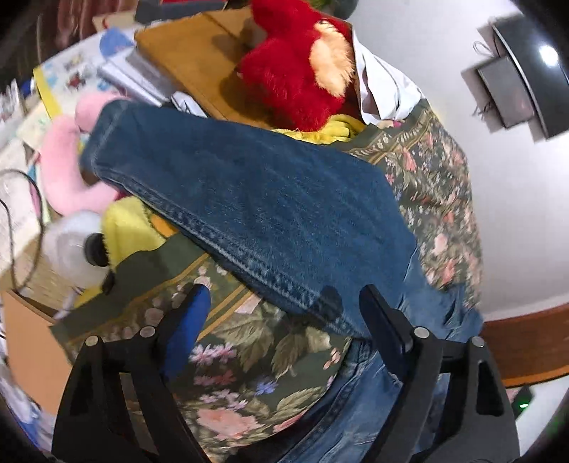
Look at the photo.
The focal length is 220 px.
Seen from the camera, pixel column 259, row 269 lies at a depth of 125 millimeters.
distance from pixel column 213, row 271 to pixel column 259, row 269 is roughly 27 millimeters
A straight line from pixel column 302, row 411 to pixel column 352, row 47 would be 517 millimeters long.
The distance between the lens and pixel column 302, row 411 is 141 millimeters.
The estimated depth of pixel column 449, row 329 from the camera is 299 millimeters.
Of pixel column 220, row 91 and pixel column 213, row 271, the one with the larger depth is pixel column 220, row 91.
In camera coordinates, pixel column 303, row 321 has a depth of 136 millimeters.
In this image, the depth of pixel column 352, row 47 is roughly 278 millimeters.
